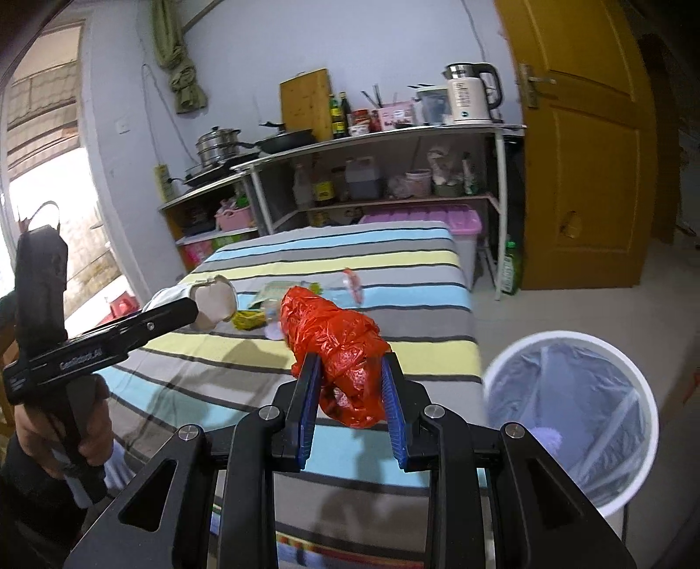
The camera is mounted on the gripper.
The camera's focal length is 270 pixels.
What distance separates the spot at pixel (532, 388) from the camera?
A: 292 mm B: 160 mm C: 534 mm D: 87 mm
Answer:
A
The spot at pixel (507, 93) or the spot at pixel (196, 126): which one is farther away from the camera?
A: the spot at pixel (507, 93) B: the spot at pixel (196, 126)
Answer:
B
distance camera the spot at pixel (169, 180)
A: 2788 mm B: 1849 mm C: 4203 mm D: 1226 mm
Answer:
D
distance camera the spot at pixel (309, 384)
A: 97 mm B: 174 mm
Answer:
A
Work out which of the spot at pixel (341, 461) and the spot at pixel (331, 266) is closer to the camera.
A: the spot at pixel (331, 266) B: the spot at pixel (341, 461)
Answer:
B
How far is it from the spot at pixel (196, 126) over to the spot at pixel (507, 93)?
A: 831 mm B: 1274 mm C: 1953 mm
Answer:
C
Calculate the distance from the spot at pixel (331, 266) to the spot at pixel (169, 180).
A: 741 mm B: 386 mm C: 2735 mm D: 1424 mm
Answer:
D
